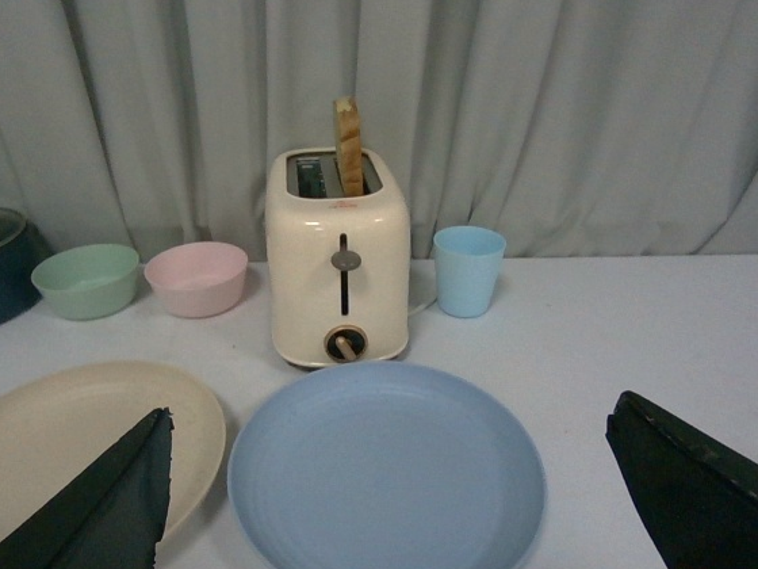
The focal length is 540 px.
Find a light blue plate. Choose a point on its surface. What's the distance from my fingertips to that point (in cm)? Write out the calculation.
Where the fingertips would meet: at (367, 412), depth ~ 10.0 cm
Light blue plate: at (386, 484), depth ~ 40.1 cm
Ahead = object depth - fingertip depth = 40.1 - 10.0 = 30.1 cm
Right of the fingertips ~ 3.8 cm
Down from the fingertips ~ 12.1 cm
Distance = sqrt(ahead**2 + right**2 + down**2) = sqrt(30.1**2 + 3.8**2 + 12.1**2) = 32.7 cm
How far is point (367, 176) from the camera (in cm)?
53.8
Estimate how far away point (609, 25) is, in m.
0.555
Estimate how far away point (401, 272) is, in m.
0.481
